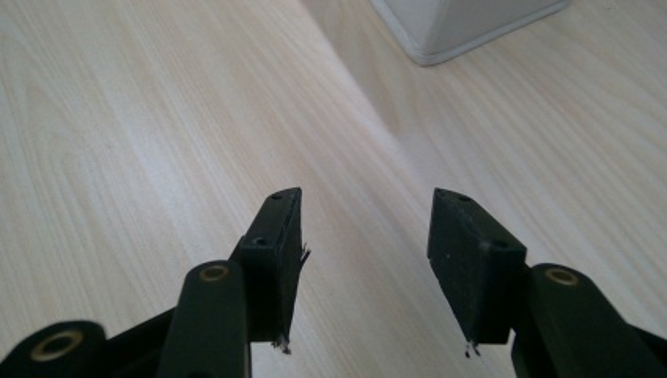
distance camera the surface at (x=66, y=109)
1) 20 cm 2) 33 cm

1) 20 cm

What's the 3D distance the surface at (x=186, y=180) to the surface at (x=456, y=144)?
1) 15 cm 2) 8 cm

1) 15 cm

What's the range from the camera to the surface at (x=186, y=180)?
1) 4 cm 2) 7 cm 3) 12 cm 4) 19 cm

4) 19 cm

